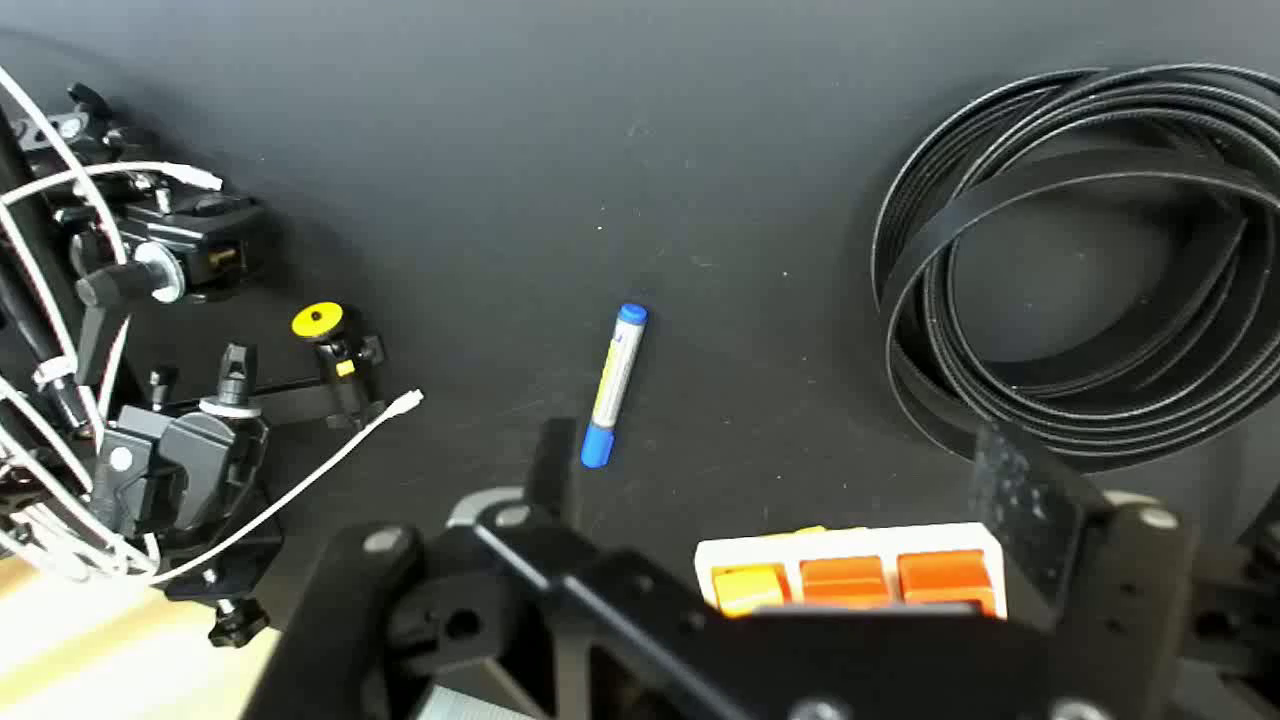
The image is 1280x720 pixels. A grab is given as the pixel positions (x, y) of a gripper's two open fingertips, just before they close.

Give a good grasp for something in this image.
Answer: [[589, 377], [639, 393]]

